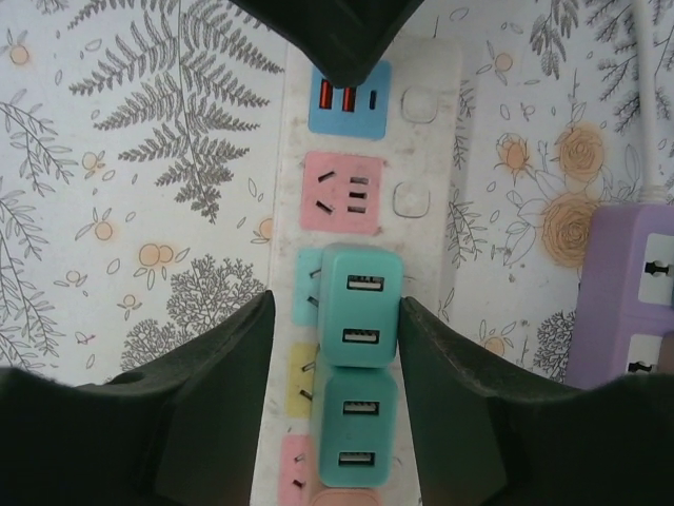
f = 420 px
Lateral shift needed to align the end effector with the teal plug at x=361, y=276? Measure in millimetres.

right 9

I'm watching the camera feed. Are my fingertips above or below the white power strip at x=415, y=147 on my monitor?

below

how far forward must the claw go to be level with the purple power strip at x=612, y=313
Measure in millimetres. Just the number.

27

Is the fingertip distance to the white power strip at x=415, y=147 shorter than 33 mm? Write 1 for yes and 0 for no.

0

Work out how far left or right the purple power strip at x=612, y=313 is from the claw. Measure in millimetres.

right 137

